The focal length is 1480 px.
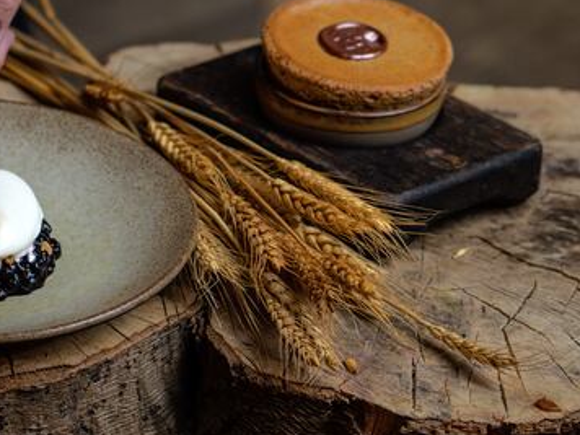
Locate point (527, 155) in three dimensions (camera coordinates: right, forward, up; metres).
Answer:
(0.21, 1.32, 0.05)

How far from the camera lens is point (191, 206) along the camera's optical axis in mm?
1176

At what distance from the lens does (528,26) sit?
2.95 meters

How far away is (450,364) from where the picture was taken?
3.85 ft

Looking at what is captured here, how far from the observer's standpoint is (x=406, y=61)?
1319 millimetres

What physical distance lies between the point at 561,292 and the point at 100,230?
1.27 ft

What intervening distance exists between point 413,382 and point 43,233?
310mm

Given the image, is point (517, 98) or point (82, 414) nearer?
point (82, 414)

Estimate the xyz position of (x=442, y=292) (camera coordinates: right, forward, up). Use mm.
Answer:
(126, 1247, -62)

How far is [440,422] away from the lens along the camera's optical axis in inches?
44.2

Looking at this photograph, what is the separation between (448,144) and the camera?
1.33 meters

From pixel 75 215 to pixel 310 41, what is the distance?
10.8 inches

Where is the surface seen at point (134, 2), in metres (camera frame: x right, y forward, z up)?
(-0.31, 2.92, 0.43)

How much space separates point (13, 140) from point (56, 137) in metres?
0.04

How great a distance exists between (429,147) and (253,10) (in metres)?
1.64

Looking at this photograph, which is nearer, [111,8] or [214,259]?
[214,259]

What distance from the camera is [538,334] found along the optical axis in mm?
1211

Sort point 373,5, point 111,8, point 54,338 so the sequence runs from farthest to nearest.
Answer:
point 111,8, point 373,5, point 54,338

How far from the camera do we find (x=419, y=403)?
1134 millimetres

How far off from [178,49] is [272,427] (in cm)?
52

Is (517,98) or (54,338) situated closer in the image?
(54,338)

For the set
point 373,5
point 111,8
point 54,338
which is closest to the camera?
point 54,338

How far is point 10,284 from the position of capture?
111cm
